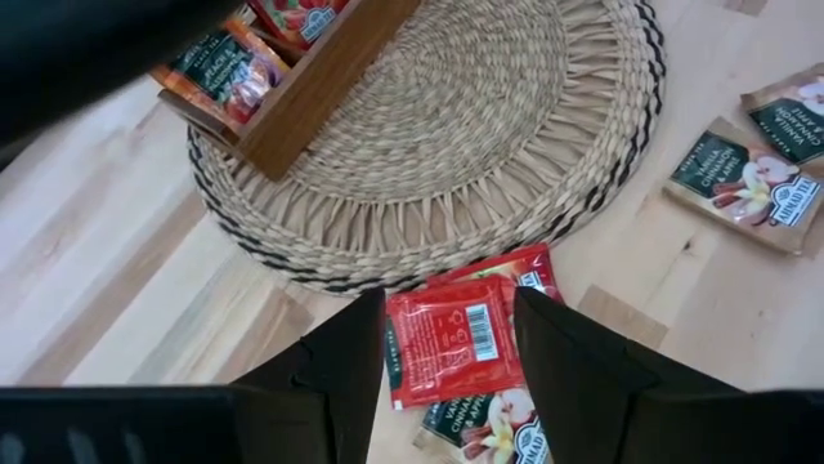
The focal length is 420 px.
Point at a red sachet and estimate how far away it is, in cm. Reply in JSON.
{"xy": [444, 347], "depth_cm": 23.9}
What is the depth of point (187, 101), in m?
0.274
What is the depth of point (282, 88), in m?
0.280
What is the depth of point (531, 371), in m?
0.093
